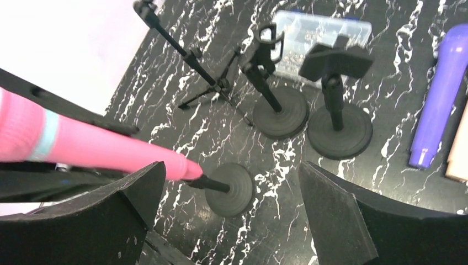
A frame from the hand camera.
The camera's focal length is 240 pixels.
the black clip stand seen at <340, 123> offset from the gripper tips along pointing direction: 18 cm.
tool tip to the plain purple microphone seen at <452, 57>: 42 cm.
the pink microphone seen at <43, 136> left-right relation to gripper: Left.
